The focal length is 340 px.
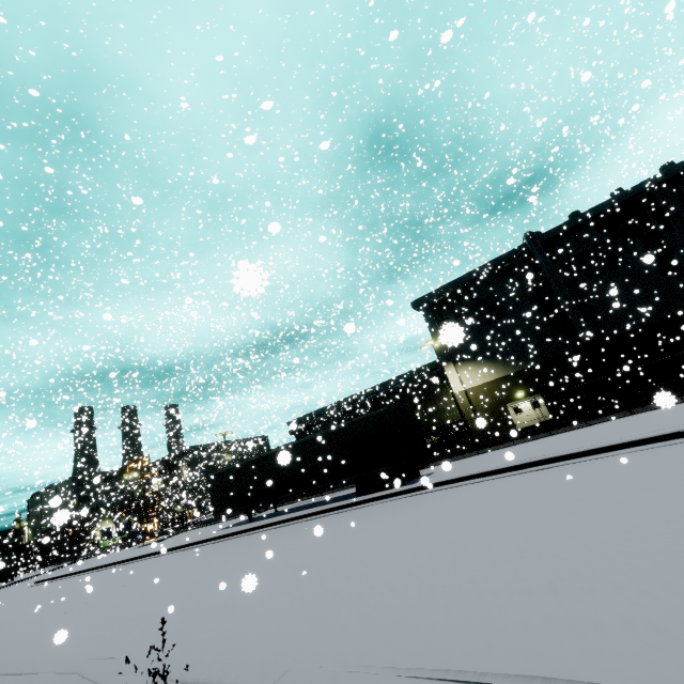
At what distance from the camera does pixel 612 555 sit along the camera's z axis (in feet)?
14.1

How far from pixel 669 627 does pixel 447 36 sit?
240 inches

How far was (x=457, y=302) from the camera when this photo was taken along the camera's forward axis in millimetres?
35781

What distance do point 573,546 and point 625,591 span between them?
59.9 inches

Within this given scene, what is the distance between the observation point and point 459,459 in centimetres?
2130

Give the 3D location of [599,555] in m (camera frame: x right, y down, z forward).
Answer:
(3.31, 2.74, 4.40)

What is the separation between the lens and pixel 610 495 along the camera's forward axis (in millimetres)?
6566

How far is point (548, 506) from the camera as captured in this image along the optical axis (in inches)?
280

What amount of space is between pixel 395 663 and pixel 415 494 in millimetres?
11097

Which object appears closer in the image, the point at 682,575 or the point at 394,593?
the point at 682,575

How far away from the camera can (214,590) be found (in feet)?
28.9

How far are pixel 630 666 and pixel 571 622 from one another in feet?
2.45

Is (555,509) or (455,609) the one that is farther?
(555,509)

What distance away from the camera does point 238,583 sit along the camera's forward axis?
8789 mm

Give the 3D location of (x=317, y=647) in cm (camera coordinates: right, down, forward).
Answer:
(-30, 386, 432)

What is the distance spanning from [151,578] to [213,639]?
10800 millimetres

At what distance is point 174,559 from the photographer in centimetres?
1736

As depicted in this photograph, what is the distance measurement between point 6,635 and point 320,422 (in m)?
43.1

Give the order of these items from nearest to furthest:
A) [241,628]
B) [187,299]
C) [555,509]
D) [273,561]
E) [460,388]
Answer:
[241,628] < [555,509] < [187,299] < [273,561] < [460,388]

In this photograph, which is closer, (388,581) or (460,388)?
(388,581)

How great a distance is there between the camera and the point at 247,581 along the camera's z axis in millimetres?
3754

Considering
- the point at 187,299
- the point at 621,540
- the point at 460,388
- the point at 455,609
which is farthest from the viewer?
the point at 460,388

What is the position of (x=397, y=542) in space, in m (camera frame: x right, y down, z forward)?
(1.28, 4.65, 7.94)
